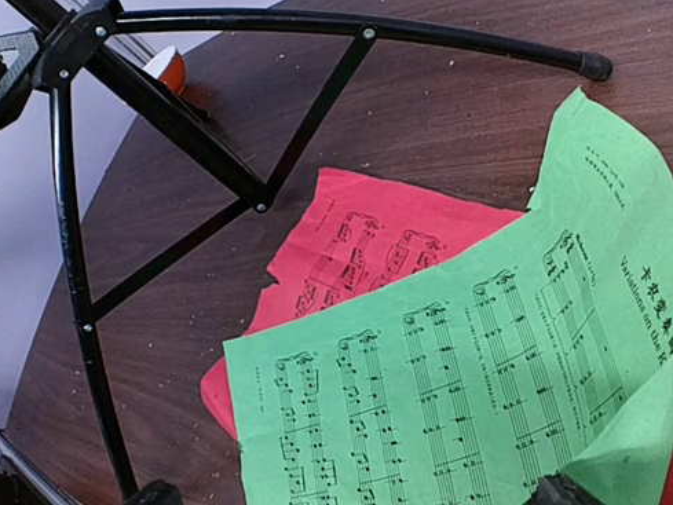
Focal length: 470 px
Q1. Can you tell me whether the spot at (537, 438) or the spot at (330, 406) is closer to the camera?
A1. The spot at (537, 438).

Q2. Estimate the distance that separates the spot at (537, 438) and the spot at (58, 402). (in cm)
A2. Approx. 49.3 cm.

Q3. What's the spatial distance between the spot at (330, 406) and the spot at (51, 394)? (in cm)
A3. Approx. 40.4 cm.

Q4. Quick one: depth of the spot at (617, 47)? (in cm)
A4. Approx. 26.5 cm.

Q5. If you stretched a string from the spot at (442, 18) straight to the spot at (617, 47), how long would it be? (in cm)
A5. Approx. 17.5 cm.

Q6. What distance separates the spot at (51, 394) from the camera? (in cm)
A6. Approx. 46.6 cm.

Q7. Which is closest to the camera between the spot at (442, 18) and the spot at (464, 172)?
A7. The spot at (464, 172).

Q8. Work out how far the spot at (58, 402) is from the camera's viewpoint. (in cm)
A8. Approx. 44.8 cm.

